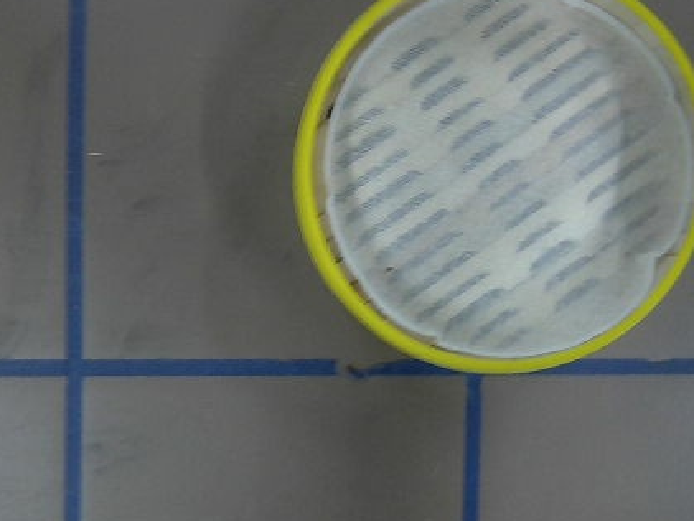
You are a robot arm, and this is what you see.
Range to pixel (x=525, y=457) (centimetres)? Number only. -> 46.5
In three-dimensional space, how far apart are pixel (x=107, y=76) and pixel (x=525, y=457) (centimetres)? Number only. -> 33.6
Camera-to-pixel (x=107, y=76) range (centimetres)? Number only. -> 44.1
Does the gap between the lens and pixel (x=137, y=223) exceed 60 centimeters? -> no
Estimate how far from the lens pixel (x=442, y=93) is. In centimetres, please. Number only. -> 43.3
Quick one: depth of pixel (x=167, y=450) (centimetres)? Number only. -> 44.8
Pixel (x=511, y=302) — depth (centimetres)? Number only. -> 43.7
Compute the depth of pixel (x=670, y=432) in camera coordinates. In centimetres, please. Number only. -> 47.0
